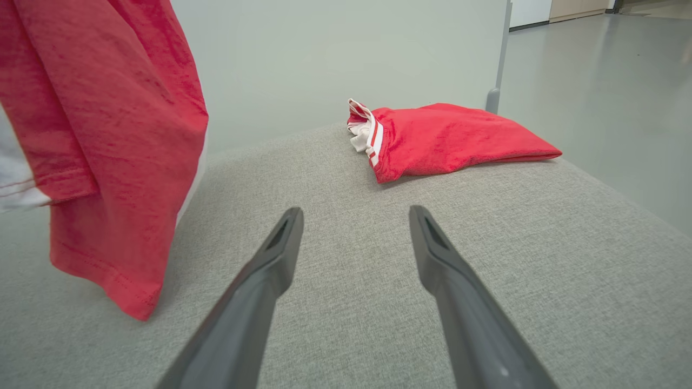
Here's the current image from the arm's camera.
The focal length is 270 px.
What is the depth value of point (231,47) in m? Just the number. 0.613
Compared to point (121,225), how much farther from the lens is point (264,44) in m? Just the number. 0.447
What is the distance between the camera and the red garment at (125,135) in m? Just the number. 0.167
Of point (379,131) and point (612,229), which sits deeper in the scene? point (379,131)
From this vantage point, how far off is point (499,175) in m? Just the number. 0.274
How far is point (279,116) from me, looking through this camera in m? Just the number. 0.727
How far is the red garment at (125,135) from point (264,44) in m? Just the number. 0.560
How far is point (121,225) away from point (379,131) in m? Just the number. 0.246
